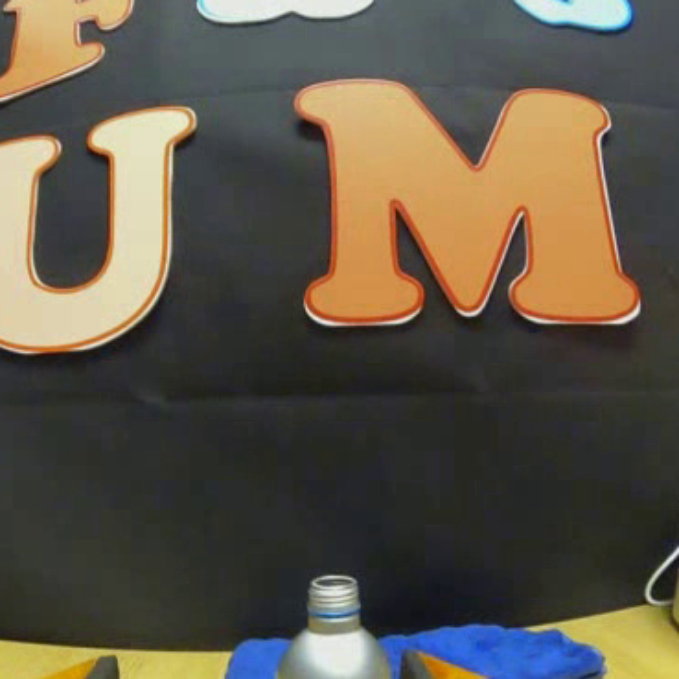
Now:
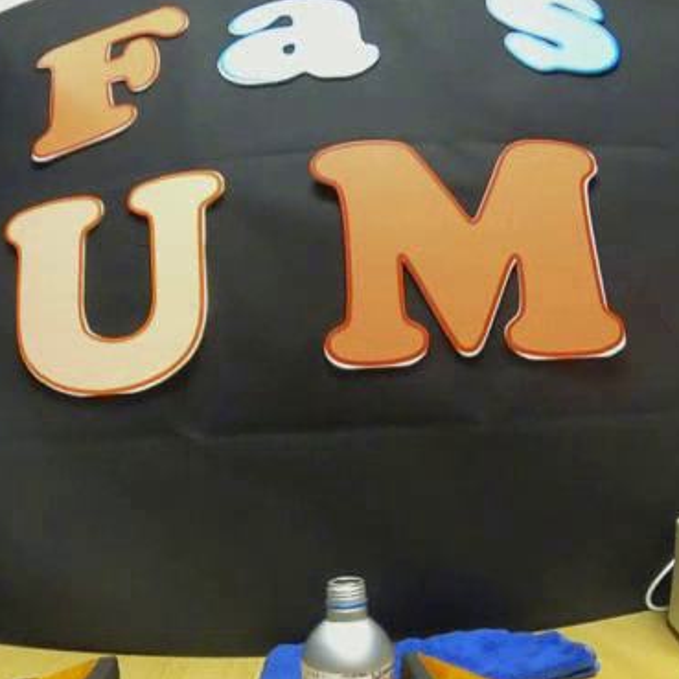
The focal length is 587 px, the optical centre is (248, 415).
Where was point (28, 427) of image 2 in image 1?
out of view
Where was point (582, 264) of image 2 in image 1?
[594, 221]
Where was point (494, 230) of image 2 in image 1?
[498, 180]
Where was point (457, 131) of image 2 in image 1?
[458, 76]
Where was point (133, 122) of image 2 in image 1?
[100, 60]
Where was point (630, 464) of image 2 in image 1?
[636, 446]
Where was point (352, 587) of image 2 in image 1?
[340, 591]
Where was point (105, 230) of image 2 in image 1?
[61, 171]
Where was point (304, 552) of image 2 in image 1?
[277, 537]
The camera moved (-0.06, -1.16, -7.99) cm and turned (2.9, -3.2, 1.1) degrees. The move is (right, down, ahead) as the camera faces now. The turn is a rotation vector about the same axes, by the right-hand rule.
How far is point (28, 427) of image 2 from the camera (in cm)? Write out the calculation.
In image 1: out of view, so can't triangulate
Depth ~ 65.2 cm
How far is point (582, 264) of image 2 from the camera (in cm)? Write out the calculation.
In image 1: (594, 221)
Lens distortion: too large to triangulate
Depth ~ 57.9 cm
